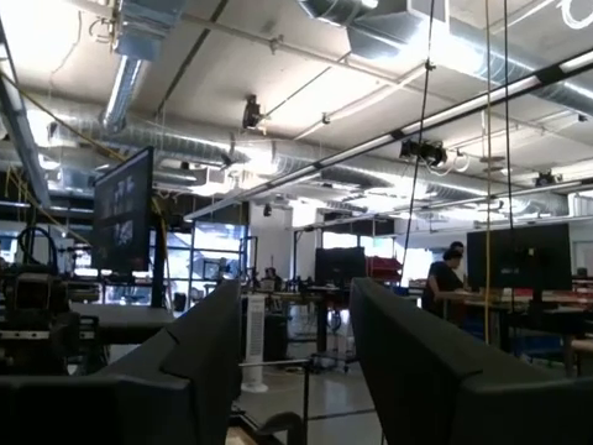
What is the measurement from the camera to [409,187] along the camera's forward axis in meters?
5.35

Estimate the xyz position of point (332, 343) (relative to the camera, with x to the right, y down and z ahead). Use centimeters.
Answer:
(43.4, 147.0, 492.3)

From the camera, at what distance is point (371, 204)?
5491mm

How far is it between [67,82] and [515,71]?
345.5 cm

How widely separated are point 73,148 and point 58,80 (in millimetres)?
1023

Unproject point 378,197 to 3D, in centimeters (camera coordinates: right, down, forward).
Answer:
(109.4, -34.1, 551.7)

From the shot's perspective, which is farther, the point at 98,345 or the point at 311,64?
the point at 311,64

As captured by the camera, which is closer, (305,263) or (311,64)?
(311,64)

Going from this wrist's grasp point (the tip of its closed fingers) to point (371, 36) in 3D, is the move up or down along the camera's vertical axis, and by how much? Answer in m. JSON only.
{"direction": "up", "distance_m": 1.057}

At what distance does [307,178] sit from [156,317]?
12.620 ft

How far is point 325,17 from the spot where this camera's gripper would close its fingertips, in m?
2.31

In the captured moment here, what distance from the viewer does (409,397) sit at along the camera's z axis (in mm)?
78

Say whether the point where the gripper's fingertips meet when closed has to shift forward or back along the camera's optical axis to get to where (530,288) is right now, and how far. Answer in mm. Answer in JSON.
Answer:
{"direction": "forward", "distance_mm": 2403}

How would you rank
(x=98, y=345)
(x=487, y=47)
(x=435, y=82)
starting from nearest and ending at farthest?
(x=98, y=345) → (x=487, y=47) → (x=435, y=82)

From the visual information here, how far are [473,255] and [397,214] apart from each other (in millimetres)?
2597

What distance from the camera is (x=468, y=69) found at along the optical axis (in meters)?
2.58

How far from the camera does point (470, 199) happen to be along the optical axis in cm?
553.1

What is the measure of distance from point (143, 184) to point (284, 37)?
2.23 m

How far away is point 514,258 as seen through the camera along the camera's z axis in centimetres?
260.2

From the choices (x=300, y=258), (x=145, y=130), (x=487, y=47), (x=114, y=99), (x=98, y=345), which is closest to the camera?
(x=98, y=345)

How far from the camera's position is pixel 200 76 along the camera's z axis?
337.2 centimetres

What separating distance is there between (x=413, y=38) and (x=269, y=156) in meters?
2.34

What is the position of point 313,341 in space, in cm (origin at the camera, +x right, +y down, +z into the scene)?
(19.4, 145.4, 490.4)

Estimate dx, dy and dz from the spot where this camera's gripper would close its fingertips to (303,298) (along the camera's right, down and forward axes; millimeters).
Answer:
(65, 827, 4373)

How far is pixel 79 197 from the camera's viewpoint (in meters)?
4.47

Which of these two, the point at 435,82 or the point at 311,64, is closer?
the point at 311,64

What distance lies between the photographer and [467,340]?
0.07 m
